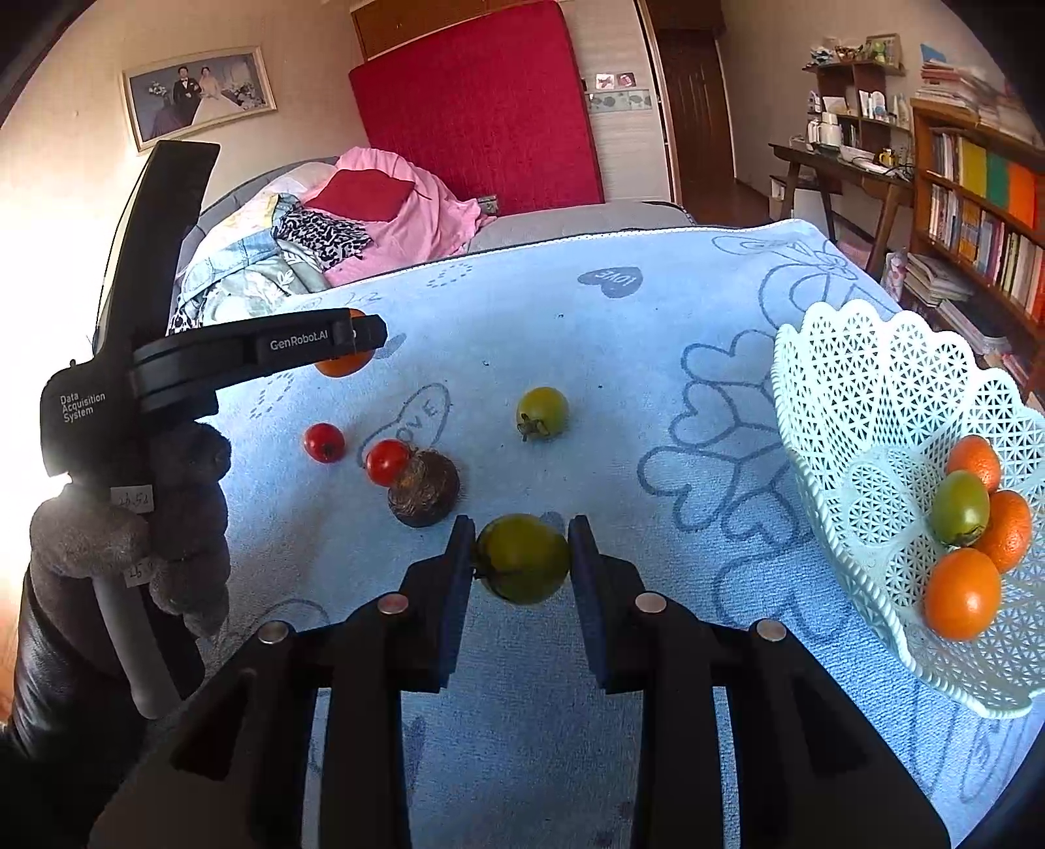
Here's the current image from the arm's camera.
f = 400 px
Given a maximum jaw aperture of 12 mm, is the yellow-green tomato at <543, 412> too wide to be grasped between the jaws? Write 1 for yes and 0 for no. 1
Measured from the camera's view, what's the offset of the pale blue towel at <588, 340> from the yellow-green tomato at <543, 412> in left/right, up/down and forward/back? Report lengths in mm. right: 38, up: 55 and forward: 73
